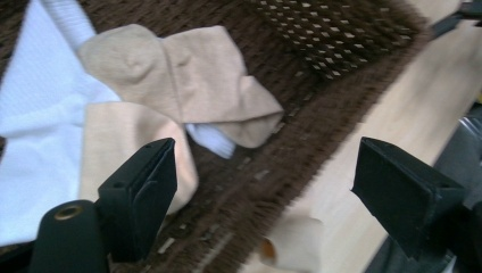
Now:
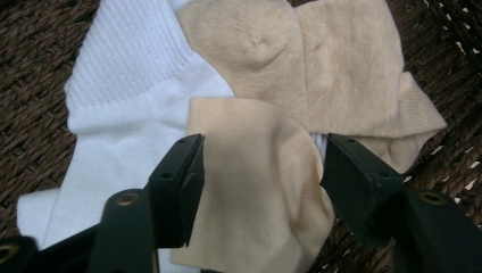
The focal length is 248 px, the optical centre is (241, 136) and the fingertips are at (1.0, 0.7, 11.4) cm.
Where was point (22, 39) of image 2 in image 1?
out of view
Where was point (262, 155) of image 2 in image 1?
[131, 137]
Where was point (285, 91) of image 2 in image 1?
[160, 96]
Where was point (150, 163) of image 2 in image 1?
[65, 154]
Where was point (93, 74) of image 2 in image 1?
[14, 94]
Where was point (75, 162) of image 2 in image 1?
[6, 158]
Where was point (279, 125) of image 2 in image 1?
[146, 117]
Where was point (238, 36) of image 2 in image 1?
[117, 62]
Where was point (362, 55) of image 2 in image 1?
[212, 67]
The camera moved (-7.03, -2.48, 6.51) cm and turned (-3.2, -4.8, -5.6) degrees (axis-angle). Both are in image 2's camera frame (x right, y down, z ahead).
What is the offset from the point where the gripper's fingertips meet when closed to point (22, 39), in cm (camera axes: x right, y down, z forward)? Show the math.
Match in image 1: out of view, so can't triangulate
Depth ≈ 13.5 cm
Right of the camera ≈ -12.1 cm
Down from the camera ≈ -5.4 cm
From the fingertips = (right, down, depth) - fingertips = (-12.1, -5.4, 13.5) - (1.0, 0.7, 11.4) = (-13.1, -6.1, 2.1) cm
Would the fingertips close on that exact spot? no
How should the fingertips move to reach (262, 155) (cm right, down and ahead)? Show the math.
Match in image 1: (131, 137)
Lens distortion: small
Corrected for the turn = (131, 137) rotated by (3.2, 4.8, 5.6) degrees = (156, 114)
Parallax in x = 156 - 262 = -106 px
Pixels from centre = 156 - 241 = -85 px
Depth = (focal length · move right - pixels from centre · move ahead) / parallax = (248 · (-7.03) - (-85) · 6.51) / (-106) = (-1743.44 - (-553.35)) / (-106) = -1190.09 / (-106) = 11.2 cm
Right of the camera = (x - centre x) · depth / focal length = (262 - 241) · 11.2 / 248 = 0.9 cm
Down from the camera = (y - centre y) · depth / focal length = (155 - 136) · 11.2 / 248 = 0.9 cm
From the fingertips = (right, down, depth) - fingertips = (0.9, 0.9, 11.2) - (1.0, 0.7, 11.4) = (-0.1, 0.2, -0.2) cm
Would the fingertips close on that exact spot? yes
